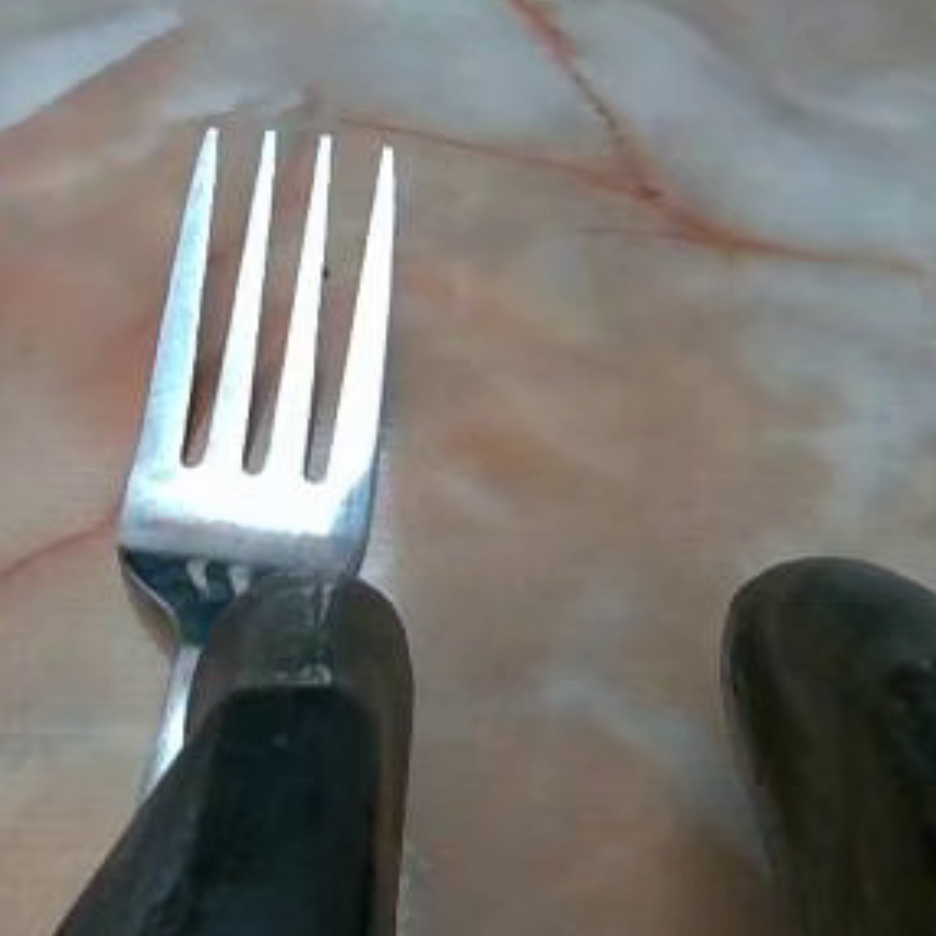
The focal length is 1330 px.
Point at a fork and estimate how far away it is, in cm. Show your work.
Pixel: (211, 522)
Edge pixels: (138, 445), (373, 484)
Size in pixels = sqrt((373 - 138)^2 + (484 - 445)^2) = 238 px
Actual size: about 2.3 cm
Depth = focal length * actual size / size in pixels = 1330 * 2.3 / 238 = 12.9 cm
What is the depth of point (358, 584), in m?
0.11
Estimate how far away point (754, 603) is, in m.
0.11
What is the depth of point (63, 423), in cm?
13.2
